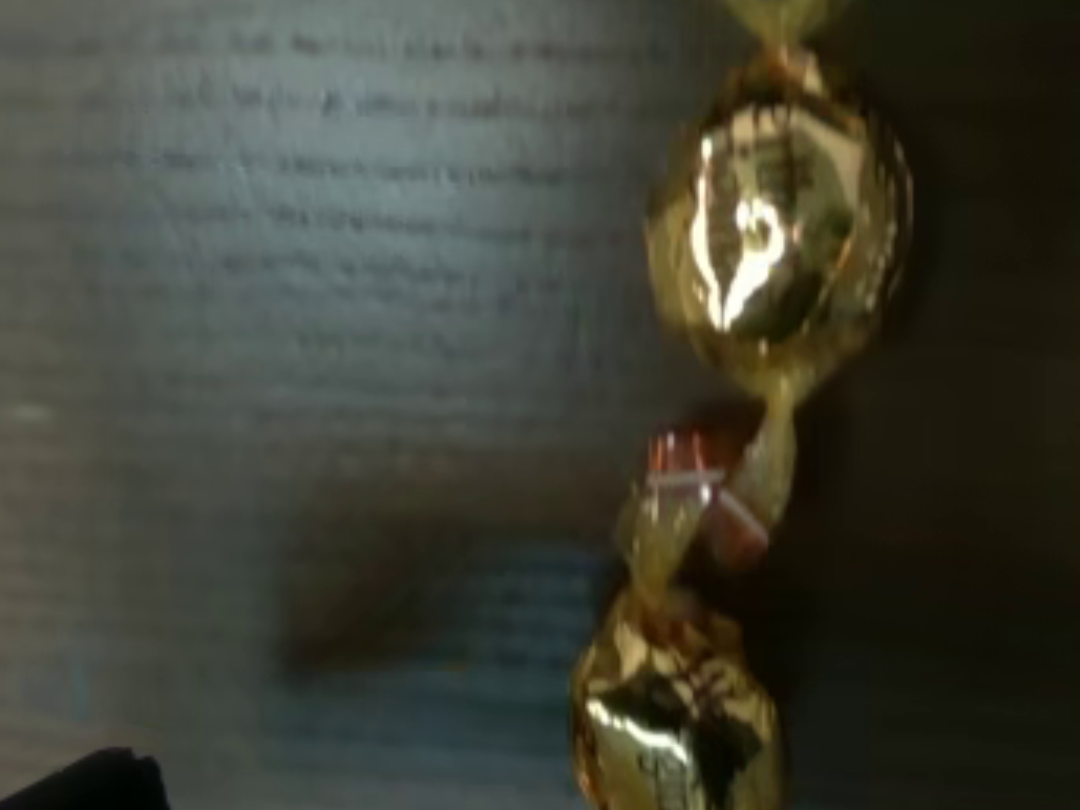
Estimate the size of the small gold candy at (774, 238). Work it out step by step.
Physical size ~ 2.4 cm
Opposite edges: (686, 335), (880, 123)
Size in pixels = sqrt((880 - 686)**2 + (335 - 123)**2) = 287 px
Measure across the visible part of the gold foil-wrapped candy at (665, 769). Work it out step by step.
Physical size ~ 1.9 cm
Opposite edges: (596, 803), (775, 717)
Size in pixels = sqrt((775 - 596)**2 + (803 - 717)**2) = 199 px
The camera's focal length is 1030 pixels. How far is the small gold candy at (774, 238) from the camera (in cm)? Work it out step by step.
Distance from the camera = focal length * physical size / size in pixels = 1030 * 2.4 / 287 = 8.6 cm
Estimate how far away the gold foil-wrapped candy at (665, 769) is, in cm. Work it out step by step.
Distance from the camera = focal length * physical size / size in pixels = 1030 * 1.9 / 199 = 9.8 cm
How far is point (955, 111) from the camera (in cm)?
9.2
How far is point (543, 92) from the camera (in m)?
0.094
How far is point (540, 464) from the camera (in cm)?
10.4
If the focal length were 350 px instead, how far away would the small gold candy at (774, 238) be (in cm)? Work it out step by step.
Distance from the camera = focal length * physical size / size in pixels = 350 * 2.4 / 287 = 2.9 cm
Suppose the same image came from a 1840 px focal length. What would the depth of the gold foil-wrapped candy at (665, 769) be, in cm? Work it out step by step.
Distance from the camera = focal length * physical size / size in pixels = 1840 * 1.9 / 199 = 17.6 cm
